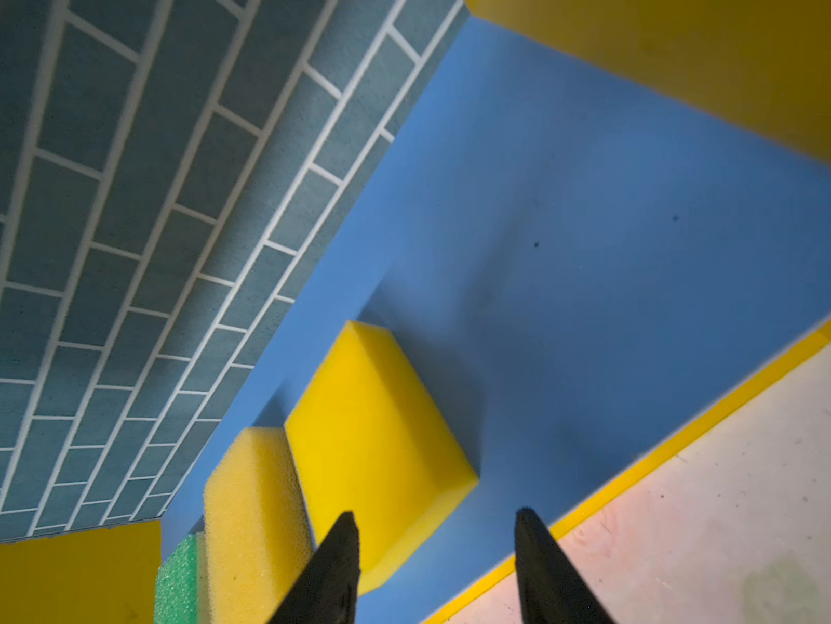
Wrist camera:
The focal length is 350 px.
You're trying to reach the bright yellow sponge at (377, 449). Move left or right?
left
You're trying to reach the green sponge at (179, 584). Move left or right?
left
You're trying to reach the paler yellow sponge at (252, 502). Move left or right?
left
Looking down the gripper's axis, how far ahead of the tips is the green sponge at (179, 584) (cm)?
8.8
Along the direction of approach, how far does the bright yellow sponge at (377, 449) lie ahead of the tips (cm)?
3.6
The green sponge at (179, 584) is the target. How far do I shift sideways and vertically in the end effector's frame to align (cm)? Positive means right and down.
[-18.0, 18.2]
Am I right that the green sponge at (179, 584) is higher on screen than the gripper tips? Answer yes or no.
No.
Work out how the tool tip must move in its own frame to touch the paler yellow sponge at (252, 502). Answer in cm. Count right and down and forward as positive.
[-9.4, 7.6, 6.8]
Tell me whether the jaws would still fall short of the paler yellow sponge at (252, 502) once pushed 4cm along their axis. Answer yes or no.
Yes.
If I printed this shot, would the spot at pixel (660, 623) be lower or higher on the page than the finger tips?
Lower.
